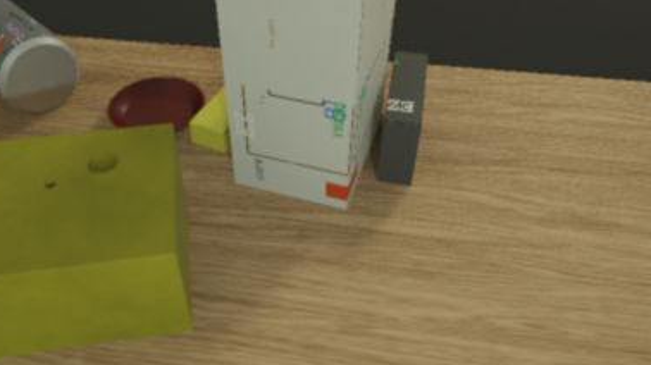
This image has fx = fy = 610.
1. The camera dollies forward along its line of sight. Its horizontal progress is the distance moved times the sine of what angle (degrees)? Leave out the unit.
45
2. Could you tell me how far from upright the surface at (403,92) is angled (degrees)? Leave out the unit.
90
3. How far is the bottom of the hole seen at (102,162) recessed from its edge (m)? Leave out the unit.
0.005
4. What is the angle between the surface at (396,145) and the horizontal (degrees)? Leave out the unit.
90
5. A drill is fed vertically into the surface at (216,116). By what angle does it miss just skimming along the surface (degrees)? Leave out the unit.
90
